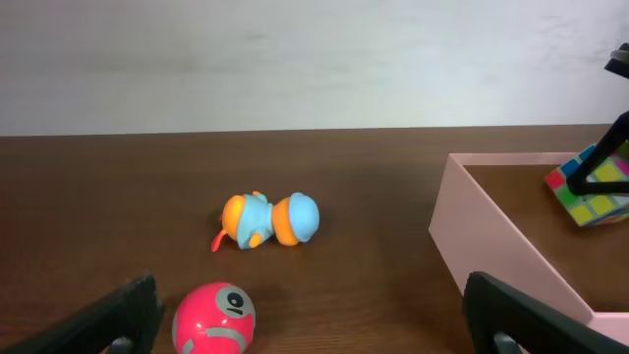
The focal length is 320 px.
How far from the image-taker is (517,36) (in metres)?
0.581

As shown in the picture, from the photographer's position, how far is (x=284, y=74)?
1.886ft

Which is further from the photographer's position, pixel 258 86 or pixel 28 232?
pixel 258 86

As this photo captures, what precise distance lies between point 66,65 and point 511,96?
2.701 feet

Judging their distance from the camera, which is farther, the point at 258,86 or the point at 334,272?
the point at 258,86

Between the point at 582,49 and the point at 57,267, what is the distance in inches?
35.01

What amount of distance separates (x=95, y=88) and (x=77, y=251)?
1.131ft

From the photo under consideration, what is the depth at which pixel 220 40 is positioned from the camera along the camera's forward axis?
21.10 inches

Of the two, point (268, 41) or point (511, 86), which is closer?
point (268, 41)

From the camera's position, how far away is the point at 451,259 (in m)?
0.310

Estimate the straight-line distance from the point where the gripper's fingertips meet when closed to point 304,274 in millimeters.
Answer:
231

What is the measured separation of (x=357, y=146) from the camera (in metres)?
0.569

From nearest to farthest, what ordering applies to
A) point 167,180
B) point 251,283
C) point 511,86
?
1. point 251,283
2. point 167,180
3. point 511,86

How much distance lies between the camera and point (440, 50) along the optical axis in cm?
58.0

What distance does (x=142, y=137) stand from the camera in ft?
1.921

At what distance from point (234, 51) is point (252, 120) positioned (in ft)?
0.416

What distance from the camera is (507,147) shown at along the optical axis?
57.7 centimetres

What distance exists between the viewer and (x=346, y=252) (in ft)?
1.133

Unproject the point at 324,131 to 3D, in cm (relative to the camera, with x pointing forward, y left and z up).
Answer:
(62.3, -1.8, 9.1)

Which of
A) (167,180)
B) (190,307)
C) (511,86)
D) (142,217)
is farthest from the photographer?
(511,86)

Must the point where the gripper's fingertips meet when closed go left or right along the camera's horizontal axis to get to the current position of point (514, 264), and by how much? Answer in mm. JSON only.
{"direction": "right", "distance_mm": 135}

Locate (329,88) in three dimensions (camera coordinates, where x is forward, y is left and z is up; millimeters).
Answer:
(597, -27, 166)

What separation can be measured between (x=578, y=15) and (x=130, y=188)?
0.807 metres

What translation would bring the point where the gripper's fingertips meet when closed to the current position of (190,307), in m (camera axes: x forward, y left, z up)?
(0.123, 0.085, -0.055)

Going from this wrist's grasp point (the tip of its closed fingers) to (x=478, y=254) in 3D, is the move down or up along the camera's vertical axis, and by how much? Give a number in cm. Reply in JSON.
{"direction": "down", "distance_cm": 2.9}

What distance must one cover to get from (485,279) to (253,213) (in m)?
0.273

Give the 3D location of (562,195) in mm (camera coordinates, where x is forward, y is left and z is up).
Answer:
(311, -243, -17)
